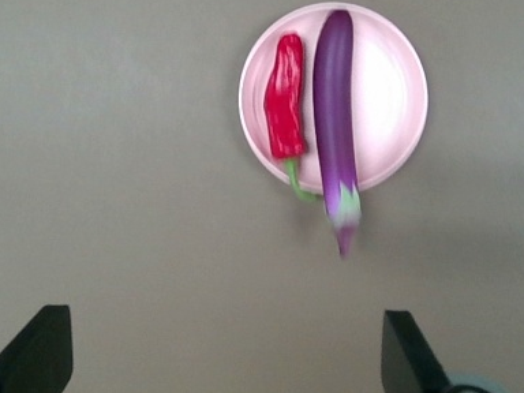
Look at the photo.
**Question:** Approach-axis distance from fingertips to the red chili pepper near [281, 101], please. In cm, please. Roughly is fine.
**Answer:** The remaining forward travel before the fingers are even with the red chili pepper near [281, 101] is 39 centimeters.

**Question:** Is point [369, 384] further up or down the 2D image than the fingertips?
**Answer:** In the 2D image, point [369, 384] appears further down.

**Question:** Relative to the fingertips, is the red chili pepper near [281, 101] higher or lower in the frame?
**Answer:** In the frame, the red chili pepper near [281, 101] appears higher than the fingertips.

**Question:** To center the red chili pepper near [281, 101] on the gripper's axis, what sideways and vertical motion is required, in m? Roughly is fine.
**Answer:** To line the gripper up with the red chili pepper near [281, 101] in its own frame, it should move 0.03 meters right and 0.07 meters up.

